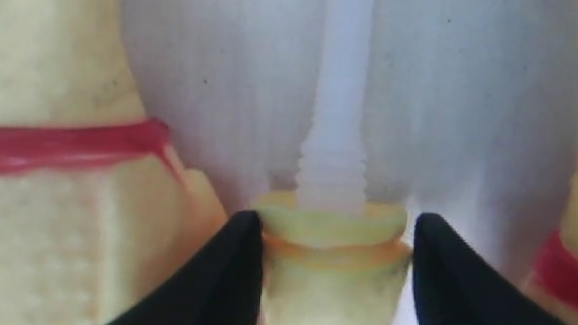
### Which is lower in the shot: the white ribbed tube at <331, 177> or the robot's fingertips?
The robot's fingertips.

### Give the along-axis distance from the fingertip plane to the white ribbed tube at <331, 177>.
1.3 cm.

